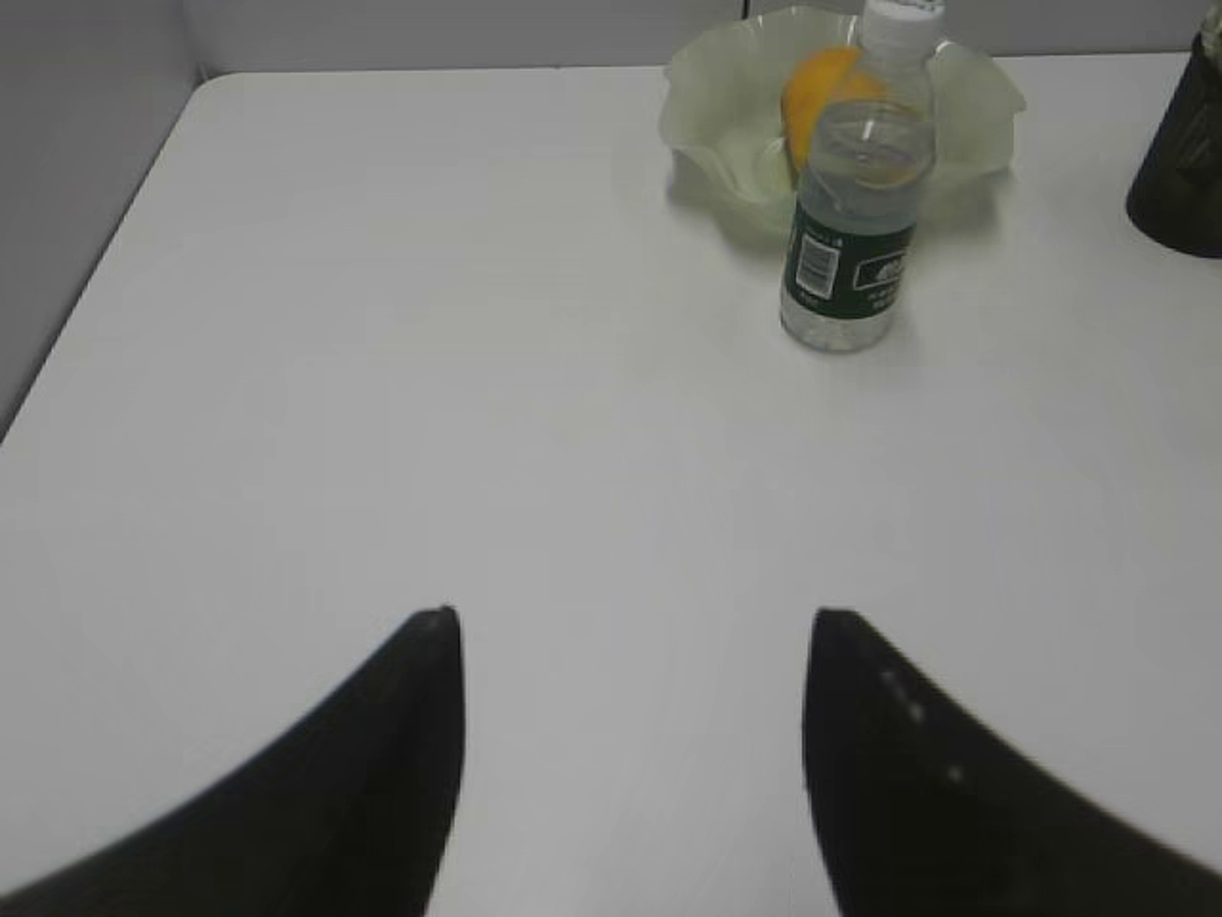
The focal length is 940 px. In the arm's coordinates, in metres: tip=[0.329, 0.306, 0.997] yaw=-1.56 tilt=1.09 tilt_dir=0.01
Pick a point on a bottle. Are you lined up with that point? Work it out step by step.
Bottle: pixel (867, 170)
Spot straight below the gripper: below the image
Error right in the image ≈ 0.107 m
Error up in the image ≈ 0.303 m
Image right, in the arm's axes = (cos(yaw), sin(yaw)) = (cos(-1.56), sin(-1.56)) = (0.011, -1.000)
Image up, in the arm's axes = (-sin(yaw), cos(yaw)) = (1.000, 0.011)
Move = error right * image right + error up * image up = 0.107 * (0.011, -1.000) + 0.303 * (1.000, 0.011) = (0.304, -0.104) m
Target = tip + move = (0.329, 0.306) + (0.304, -0.104) = (0.633, 0.202) m
Distance to move = sqrt(0.304^2 + (-0.104)^2) = 0.321 m
Lined up (within 0.02 m)? 0.321 >= 0.02, so no
